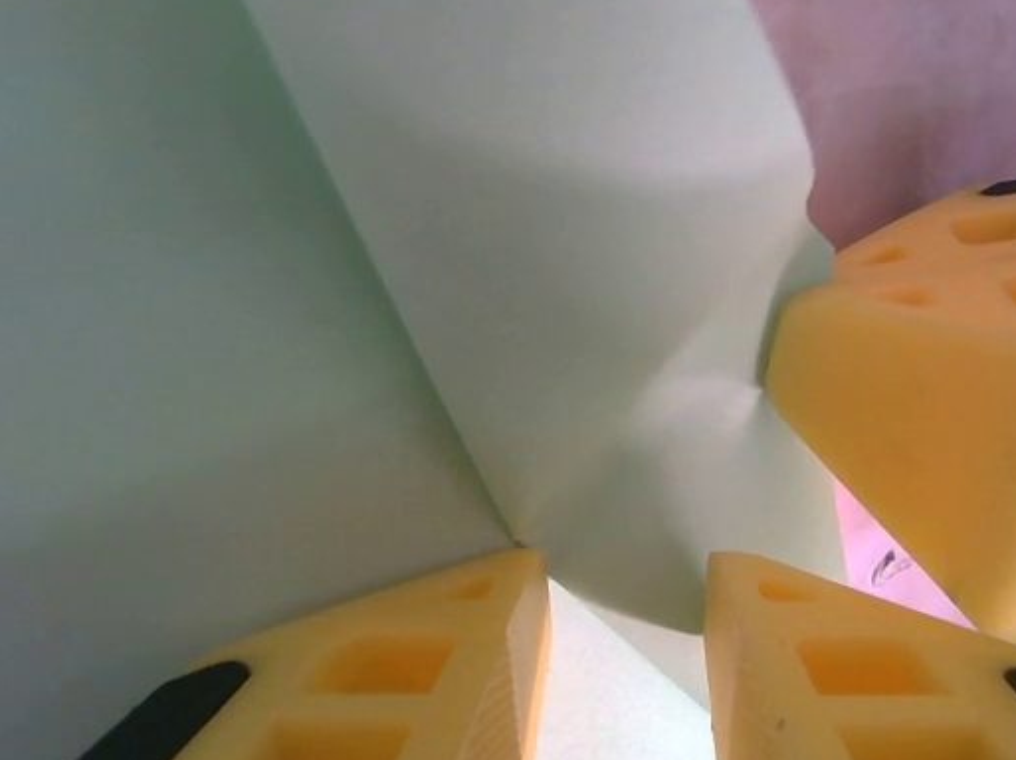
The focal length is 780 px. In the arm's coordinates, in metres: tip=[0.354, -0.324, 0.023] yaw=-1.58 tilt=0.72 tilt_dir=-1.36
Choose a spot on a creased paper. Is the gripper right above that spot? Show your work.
Creased paper: pixel (397, 218)
Where the gripper would land: (602, 568)
Error right in the image ~ -0.021 m
Error up in the image ~ 0.047 m
Image right, in the arm's axes = (cos(yaw), sin(yaw)) = (cos(-1.58), sin(-1.58)) = (-0.009, -1.000)
Image up, in the arm's axes = (-sin(yaw), cos(yaw)) = (1.000, -0.009)
Move = error right * image right + error up * image up = -0.021 * (-0.009, -1.000) + 0.047 * (1.000, -0.009) = (0.047, 0.021) m
Goal = tip + move = (0.354, -0.324) + (0.047, 0.021) = (0.401, -0.303) m
Distance to move = sqrt(0.047**2 + 0.021**2) = 0.051 m
Lined up (within 0.02 m)? 0.051 >= 0.02, so no
